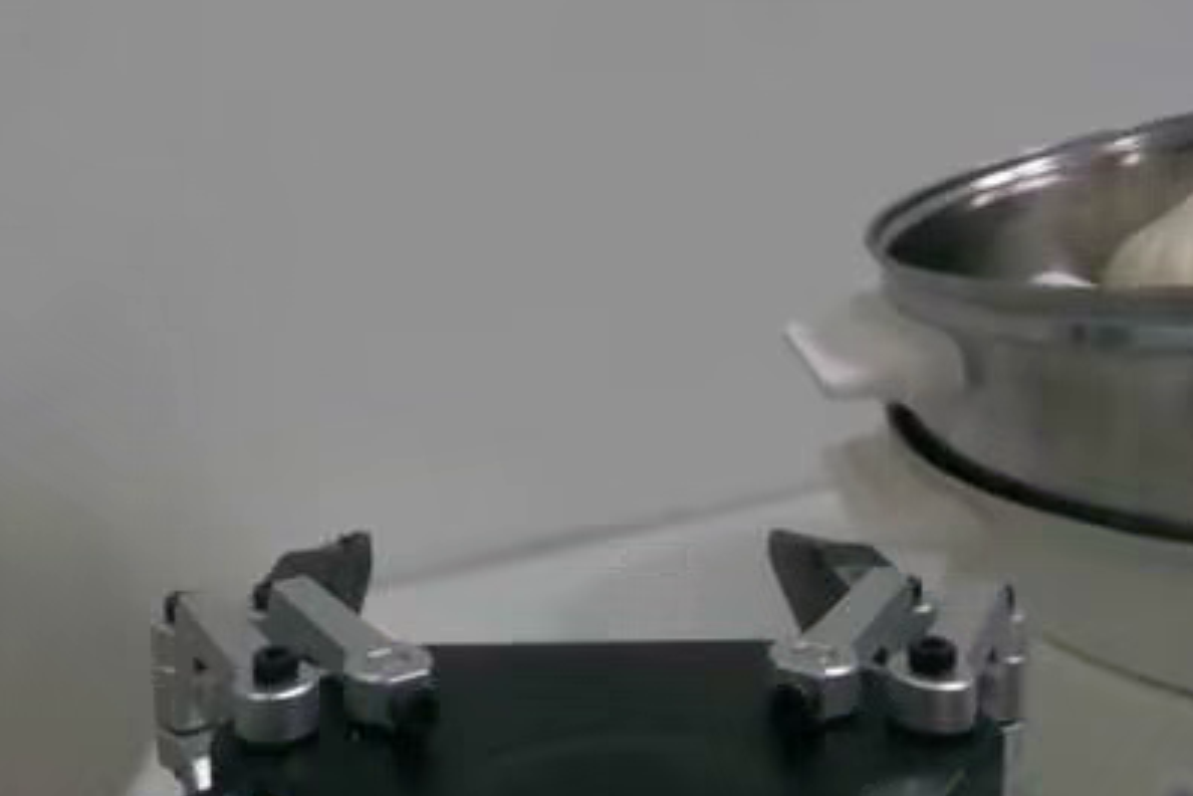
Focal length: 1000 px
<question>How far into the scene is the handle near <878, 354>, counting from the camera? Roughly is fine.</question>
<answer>34 centimeters or so.</answer>
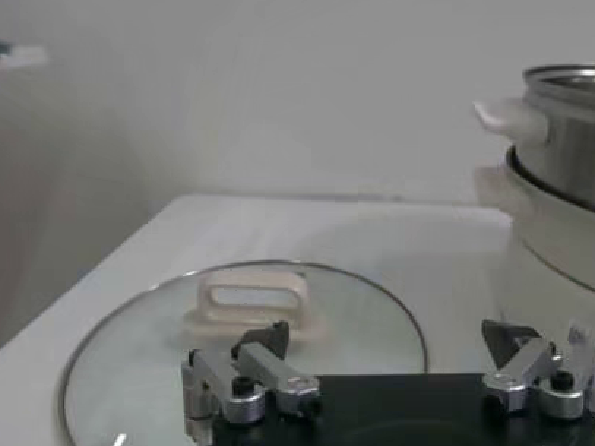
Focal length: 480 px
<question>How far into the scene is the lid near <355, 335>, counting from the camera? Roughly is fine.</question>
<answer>42 centimeters or so.</answer>
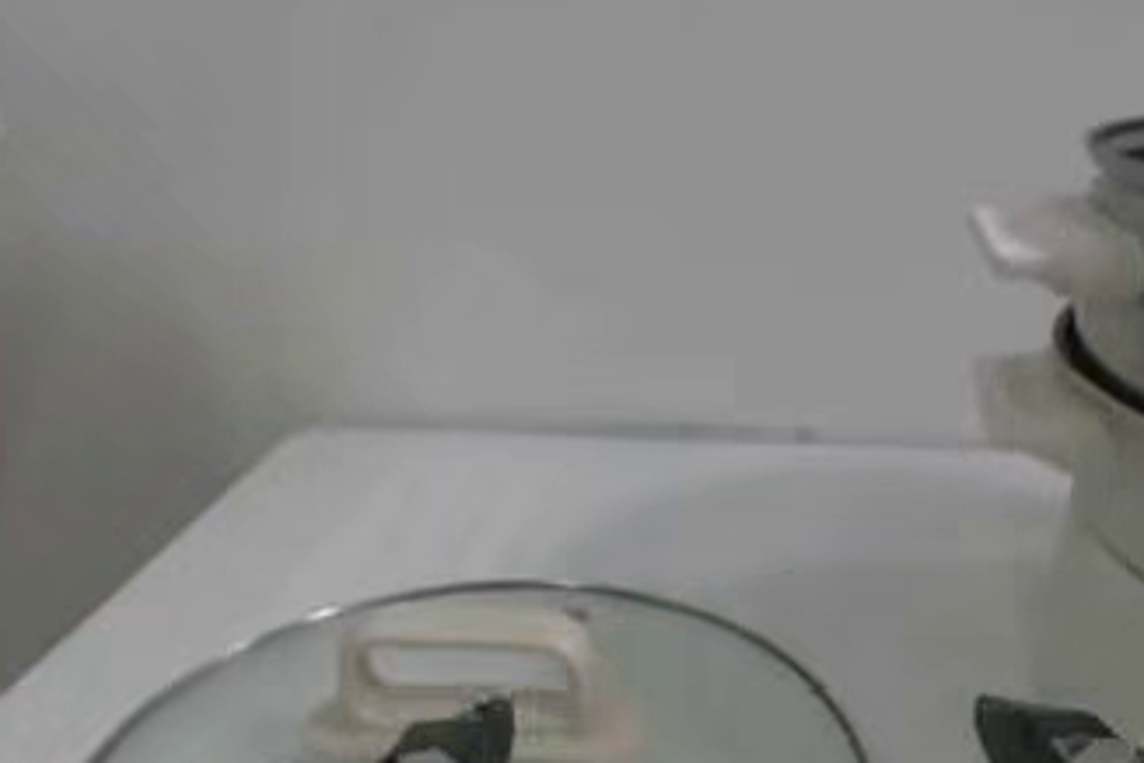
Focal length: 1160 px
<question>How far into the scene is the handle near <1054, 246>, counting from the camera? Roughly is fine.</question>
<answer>36 centimeters or so.</answer>
